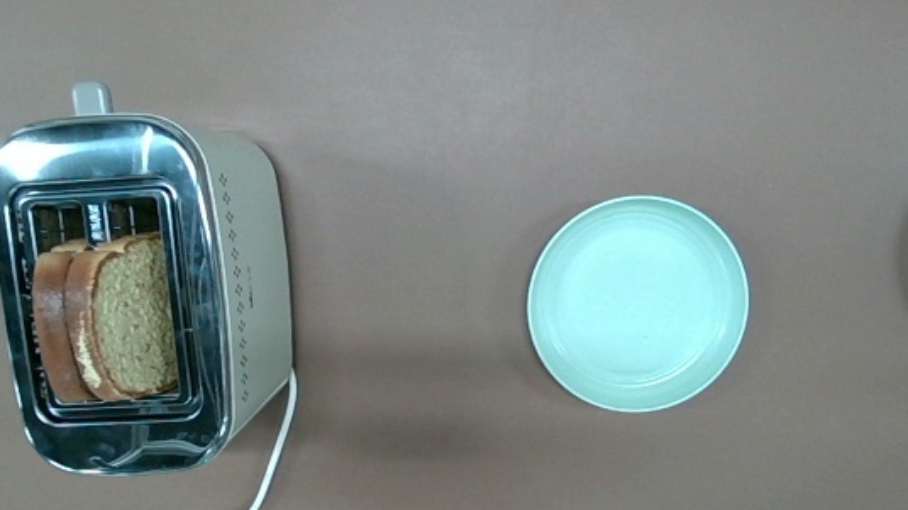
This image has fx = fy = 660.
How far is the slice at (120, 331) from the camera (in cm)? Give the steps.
Real size ~ 10.2 cm
Edge pixels: (110, 243), (128, 399)
Apparent size = sqrt((128 - 110)**2 + (399 - 243)**2) = 157 px
Distance = focal length * real size / apparent size = 660 * 10.2 / 157 = 42.9 cm
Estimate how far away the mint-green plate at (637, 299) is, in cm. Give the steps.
Real size ~ 20.0 cm
Edge pixels: (527, 304), (747, 304)
Apparent size = 747 - 527 = 220 px
Distance = focal length * real size / apparent size = 660 * 20.0 / 220 = 60.0 cm
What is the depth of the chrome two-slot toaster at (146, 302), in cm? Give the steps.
Real size ~ 24.3 cm
Edge pixels: (125, 114), (165, 470)
Apparent size = sqrt((165 - 125)**2 + (470 - 114)**2) = 358 px
Distance = focal length * real size / apparent size = 660 * 24.3 / 358 = 44.8 cm
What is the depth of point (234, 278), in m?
0.466
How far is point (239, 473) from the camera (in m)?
0.649
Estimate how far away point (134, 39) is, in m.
0.597
